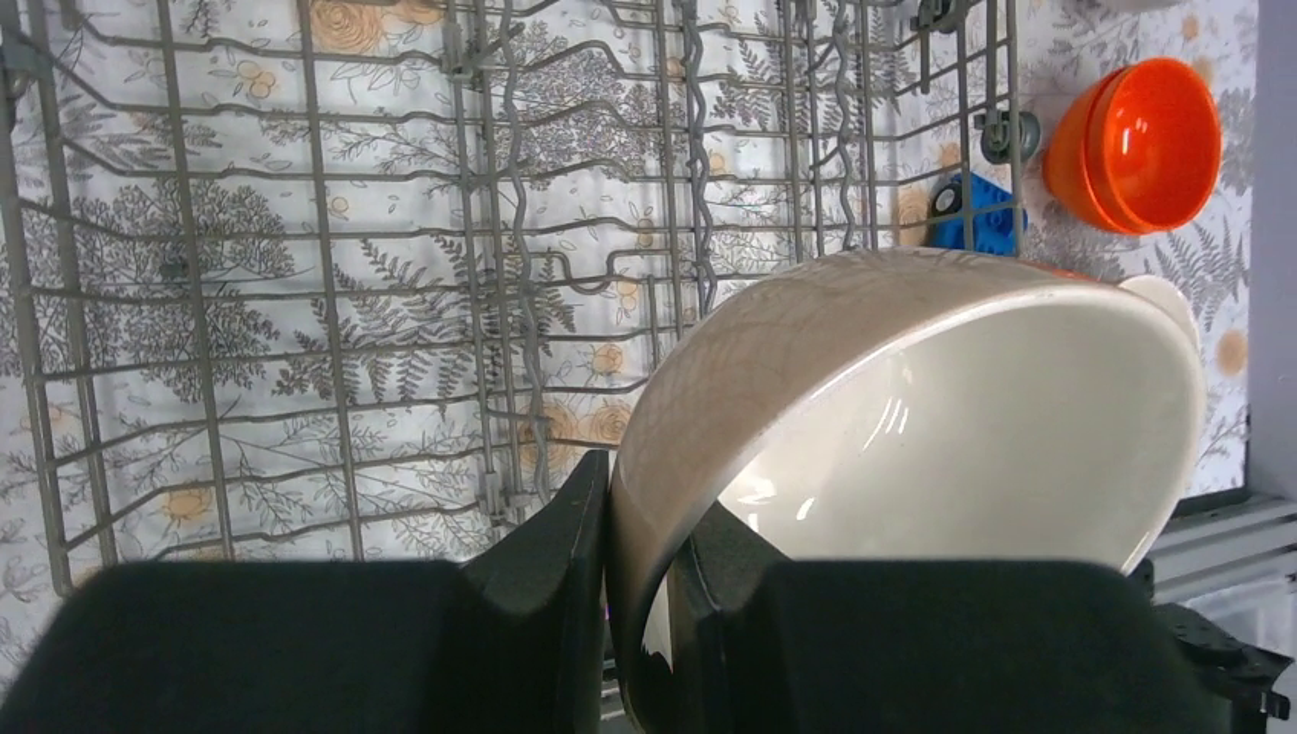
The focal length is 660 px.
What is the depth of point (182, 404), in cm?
31.1
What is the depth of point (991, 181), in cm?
47.2
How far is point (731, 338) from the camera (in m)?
0.110
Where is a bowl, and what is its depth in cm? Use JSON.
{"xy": [1155, 144], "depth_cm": 46.2}
